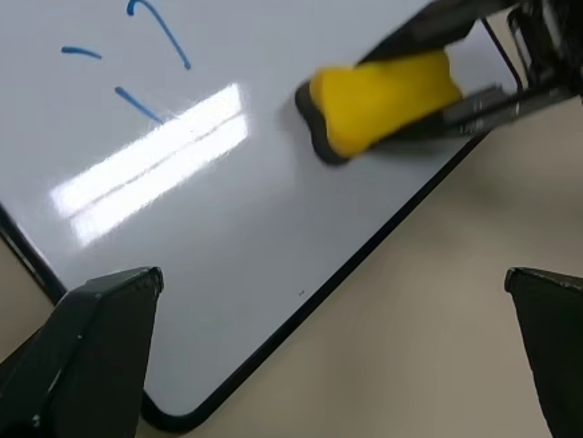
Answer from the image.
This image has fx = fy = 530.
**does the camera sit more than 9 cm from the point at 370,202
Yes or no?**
yes

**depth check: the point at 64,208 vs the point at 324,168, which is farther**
point at 324,168

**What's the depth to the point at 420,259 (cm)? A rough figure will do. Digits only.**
23

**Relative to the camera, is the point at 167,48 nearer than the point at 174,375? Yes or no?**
no

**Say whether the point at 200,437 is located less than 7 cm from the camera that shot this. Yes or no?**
no

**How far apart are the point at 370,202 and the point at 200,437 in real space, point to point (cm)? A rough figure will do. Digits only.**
12

